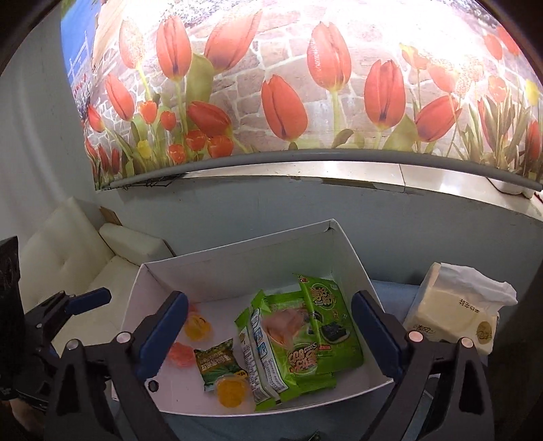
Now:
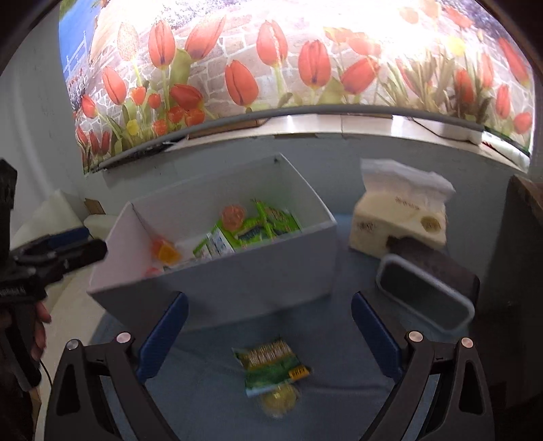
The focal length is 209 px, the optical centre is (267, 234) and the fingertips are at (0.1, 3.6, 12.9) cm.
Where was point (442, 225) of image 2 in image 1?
[493, 331]
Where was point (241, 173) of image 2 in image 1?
[284, 243]
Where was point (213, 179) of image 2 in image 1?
[247, 248]
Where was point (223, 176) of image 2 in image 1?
[261, 245]
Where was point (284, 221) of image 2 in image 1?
[332, 302]
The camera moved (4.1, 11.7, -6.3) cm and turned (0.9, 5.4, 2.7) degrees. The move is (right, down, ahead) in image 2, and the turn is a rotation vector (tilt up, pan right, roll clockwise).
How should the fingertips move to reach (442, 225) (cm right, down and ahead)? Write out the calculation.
Same point in image 1: (493, 331)
Lens distortion: too large to triangulate
Depth by eye ≈ 19.8 cm
Right of the camera ≈ 22.3 cm
Down from the camera ≈ -1.2 cm
From the fingertips = (right, down, depth) - fingertips = (22.3, -1.2, 19.8) - (0.1, 3.6, 12.9) = (22.2, -4.8, 6.9) cm
Would the fingertips close on that exact spot? no
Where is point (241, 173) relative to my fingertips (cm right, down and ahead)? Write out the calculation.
Same point in image 1: (284, 243)
Lens distortion: small
With the camera's turn undone = (284, 243) rotated by (-0.9, -5.4, -2.7) degrees = (265, 246)
Shift in y = 246 - 173 = 73 px
Pixels from centre = 246 - 234 = 12 px
Depth = (focal length · move down - pixels from centre · move ahead) / shift = (209 · 11.7 - 12 · (-6.3)) / 73 = (2445.3 - (-75.6)) / 73 = 2520.9 / 73 = 34.5 cm
Right of the camera ≈ -4.5 cm
Down from the camera ≈ -10.3 cm
From the fingertips = (right, down, depth) - fingertips = (-4.5, -10.3, 34.5) - (0.1, 3.6, 12.9) = (-4.6, -13.9, 21.6) cm
Would the fingertips close on that exact spot? no
